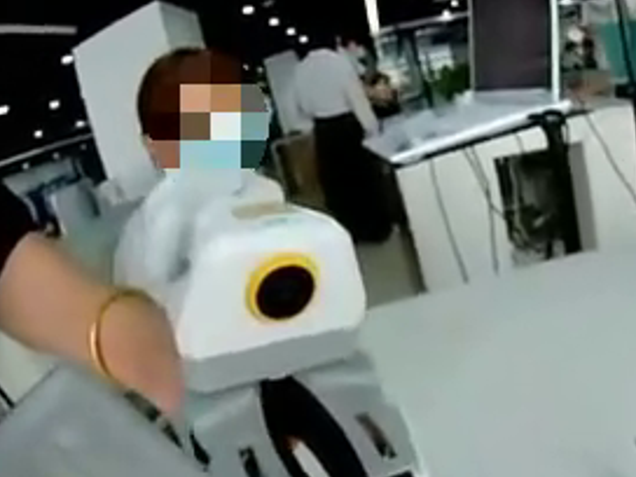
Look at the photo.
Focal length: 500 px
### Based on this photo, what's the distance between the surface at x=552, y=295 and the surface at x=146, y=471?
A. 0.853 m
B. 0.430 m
B

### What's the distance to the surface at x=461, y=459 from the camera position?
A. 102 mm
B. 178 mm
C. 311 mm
C

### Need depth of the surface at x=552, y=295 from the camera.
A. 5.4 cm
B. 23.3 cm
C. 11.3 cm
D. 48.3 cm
D

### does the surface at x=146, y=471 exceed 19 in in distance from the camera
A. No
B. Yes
A

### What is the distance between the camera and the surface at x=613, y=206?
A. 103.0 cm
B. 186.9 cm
B

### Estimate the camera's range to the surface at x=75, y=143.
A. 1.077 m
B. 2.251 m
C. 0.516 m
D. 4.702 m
D

